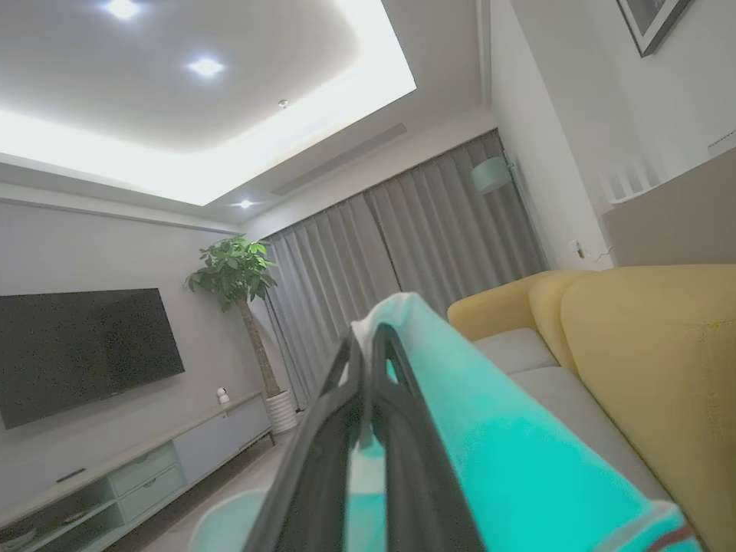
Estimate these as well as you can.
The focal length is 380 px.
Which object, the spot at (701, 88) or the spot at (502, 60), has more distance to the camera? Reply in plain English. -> That's the spot at (502, 60).
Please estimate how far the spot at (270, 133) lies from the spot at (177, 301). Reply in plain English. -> It's about 1.71 m.
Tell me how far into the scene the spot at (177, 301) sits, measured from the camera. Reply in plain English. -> 3.36 m.
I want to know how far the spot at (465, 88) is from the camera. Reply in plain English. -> It's roughly 3.54 m from the lens.
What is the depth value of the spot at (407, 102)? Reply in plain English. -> 3.45 m, roughly.
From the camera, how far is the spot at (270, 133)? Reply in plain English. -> Somewhere near 3.41 m.
